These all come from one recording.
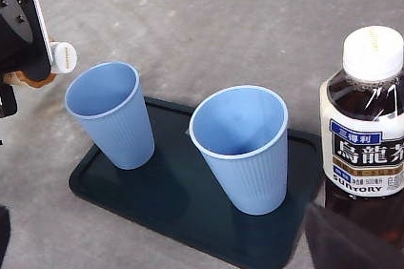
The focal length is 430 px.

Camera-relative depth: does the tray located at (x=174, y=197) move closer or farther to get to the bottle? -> Closer.
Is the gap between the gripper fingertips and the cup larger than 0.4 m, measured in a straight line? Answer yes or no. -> No.
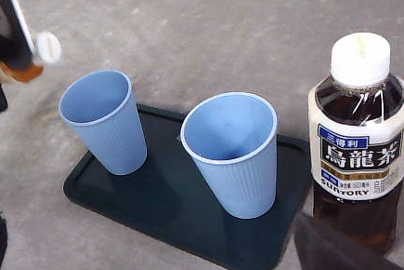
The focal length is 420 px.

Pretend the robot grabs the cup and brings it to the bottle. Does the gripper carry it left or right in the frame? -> Right.
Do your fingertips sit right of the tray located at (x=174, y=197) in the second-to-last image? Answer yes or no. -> No.
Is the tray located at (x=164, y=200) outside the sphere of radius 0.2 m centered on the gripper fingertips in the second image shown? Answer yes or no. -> Yes.
